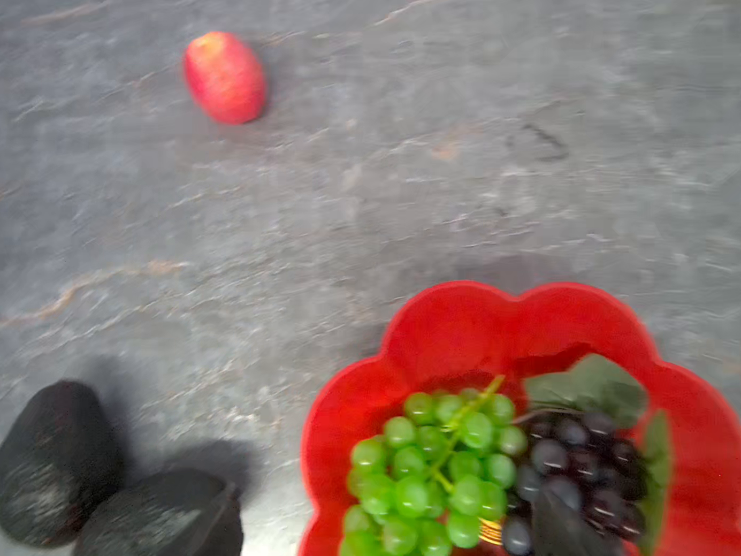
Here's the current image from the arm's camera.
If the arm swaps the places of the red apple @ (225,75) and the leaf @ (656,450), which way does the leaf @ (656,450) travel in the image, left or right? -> Left.
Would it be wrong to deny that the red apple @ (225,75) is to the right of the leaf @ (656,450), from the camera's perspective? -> No.
